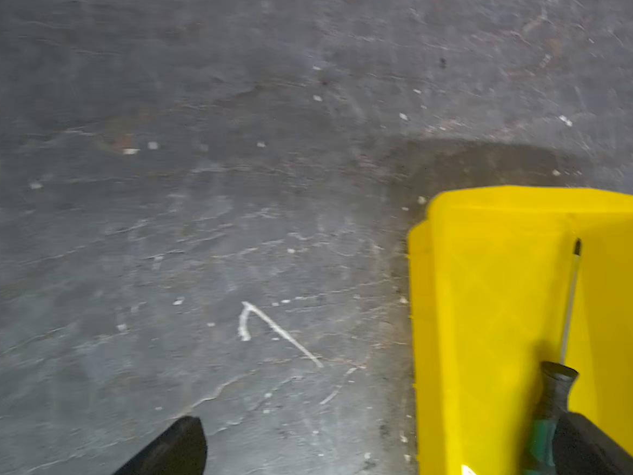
Query: Can you tell how far pixel <453, 112> is from the camera? Give it in inches.
Result: 12.0 inches
Query: Please give distance of pixel <317, 466> from pixel <453, 112>. Give it in inches.
Result: 11.2 inches
Query: what depth is pixel <147, 206> at
Give it in inches.
Result: 10.9 inches
Query: Roughly how far is pixel <147, 206> from pixel <461, 230> in the actual scene? Give it in inches.
Result: 9.3 inches
Query: Give the depth of pixel <301, 37> relative to the camera. Give it in inches.
Result: 12.0 inches
